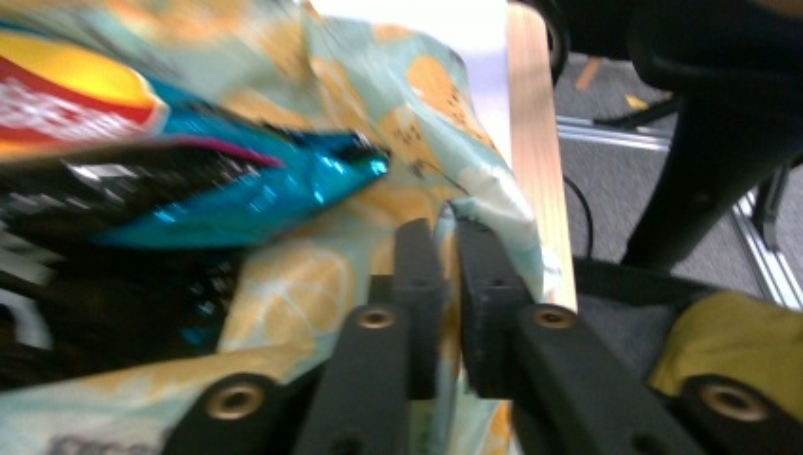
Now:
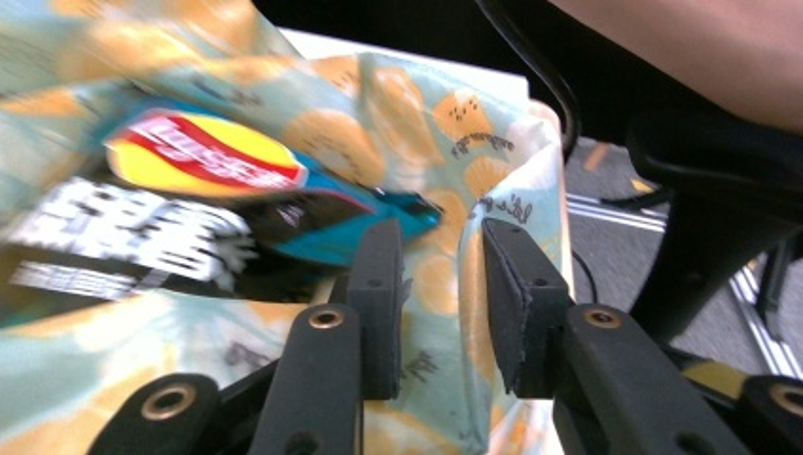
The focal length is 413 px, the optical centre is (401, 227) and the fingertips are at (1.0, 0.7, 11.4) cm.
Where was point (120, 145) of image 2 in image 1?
out of view
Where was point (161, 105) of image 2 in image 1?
out of view
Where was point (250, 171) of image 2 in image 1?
[69, 115]
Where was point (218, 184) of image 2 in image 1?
[5, 140]
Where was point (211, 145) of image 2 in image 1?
[7, 76]
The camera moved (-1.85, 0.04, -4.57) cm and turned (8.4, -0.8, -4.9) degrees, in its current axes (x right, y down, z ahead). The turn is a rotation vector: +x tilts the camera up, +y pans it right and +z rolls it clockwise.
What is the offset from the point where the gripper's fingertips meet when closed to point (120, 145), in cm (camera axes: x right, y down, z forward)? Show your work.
Same point in image 1: out of view, so can't triangulate
Estimated depth ≈ 13.0 cm
Right of the camera ≈ -9.0 cm
Down from the camera ≈ -2.6 cm
From the fingertips = (right, down, depth) - fingertips = (-9.0, -2.6, 13.0) - (1.0, 0.7, 11.4) = (-10.0, -3.3, 1.6) cm
Between the fingers? no
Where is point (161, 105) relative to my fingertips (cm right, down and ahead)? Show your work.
Same point in image 1: out of view, so can't triangulate
Estimated depth ≈ 16.1 cm
Right of the camera ≈ -9.5 cm
Down from the camera ≈ -4.8 cm
From the fingertips = (right, down, depth) - fingertips = (-9.5, -4.8, 16.1) - (1.0, 0.7, 11.4) = (-10.5, -5.5, 4.7) cm
Between the fingers? no
